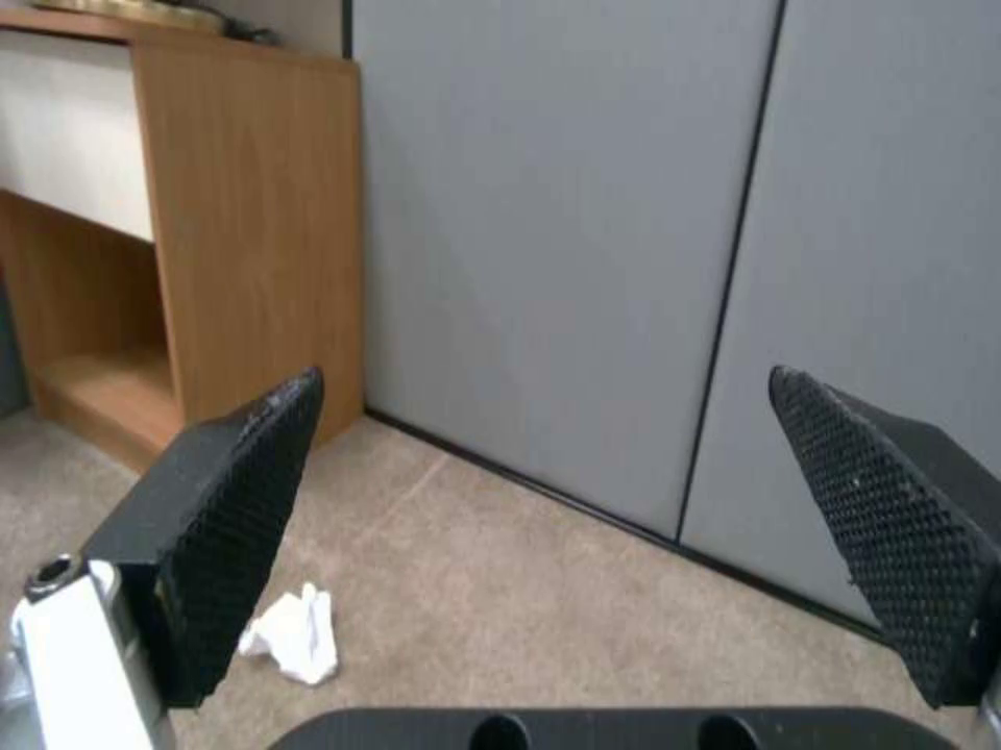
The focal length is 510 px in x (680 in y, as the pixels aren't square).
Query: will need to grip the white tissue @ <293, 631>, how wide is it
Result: 8.8 cm
